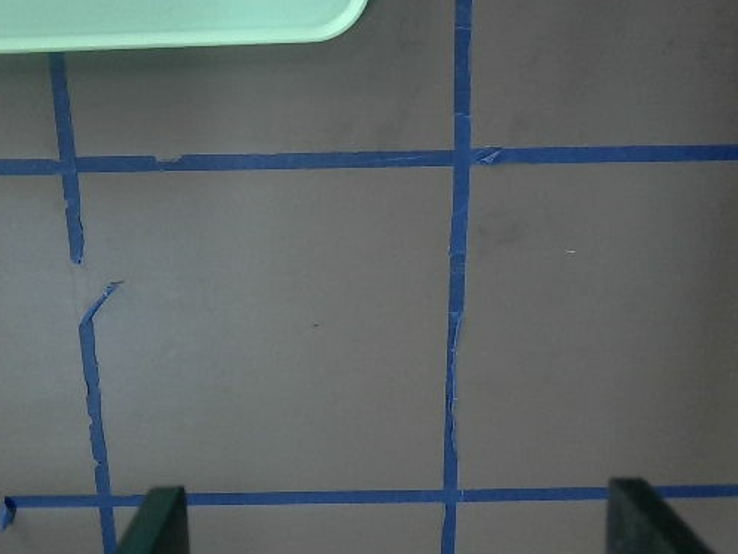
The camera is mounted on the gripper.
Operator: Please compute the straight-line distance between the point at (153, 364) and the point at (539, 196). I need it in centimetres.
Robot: 27.5 centimetres
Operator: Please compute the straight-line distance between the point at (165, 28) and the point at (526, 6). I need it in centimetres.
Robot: 21.3 centimetres
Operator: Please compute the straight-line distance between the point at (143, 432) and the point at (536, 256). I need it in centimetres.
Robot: 29.1 centimetres
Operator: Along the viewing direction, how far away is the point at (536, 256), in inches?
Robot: 17.7 inches
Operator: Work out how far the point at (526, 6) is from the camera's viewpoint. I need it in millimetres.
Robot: 404 millimetres
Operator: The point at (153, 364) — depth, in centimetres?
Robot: 45.9 centimetres
